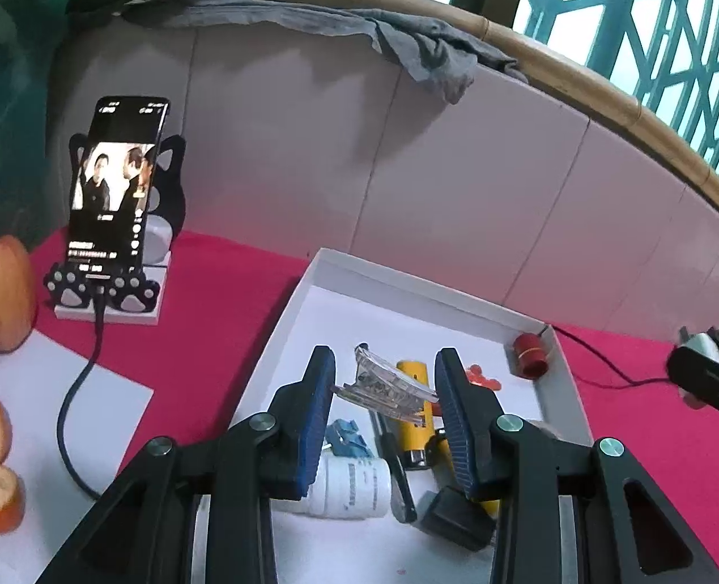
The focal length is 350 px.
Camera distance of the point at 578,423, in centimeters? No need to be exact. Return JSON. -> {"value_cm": 24}
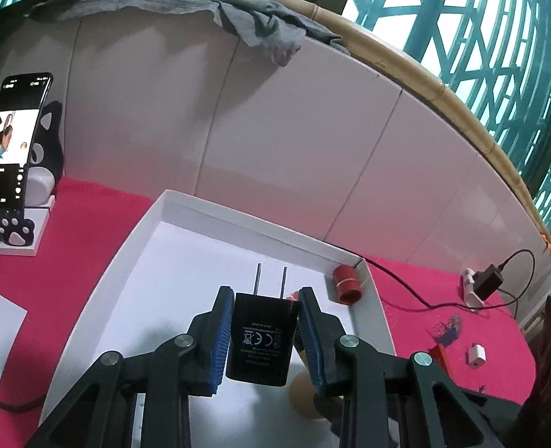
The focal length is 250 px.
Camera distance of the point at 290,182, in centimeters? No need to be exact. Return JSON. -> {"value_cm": 31}
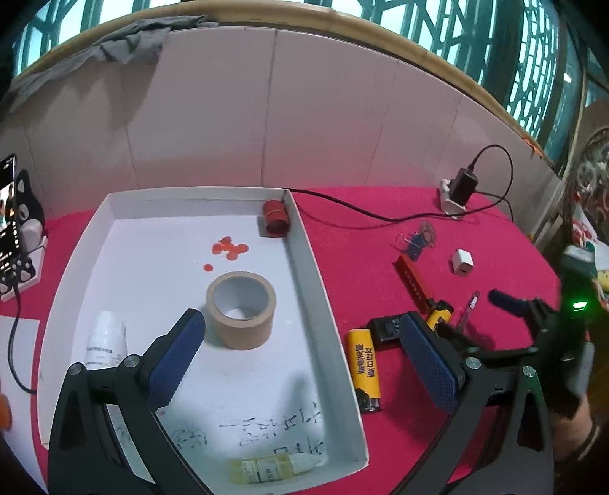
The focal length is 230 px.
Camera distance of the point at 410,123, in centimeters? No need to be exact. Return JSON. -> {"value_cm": 35}
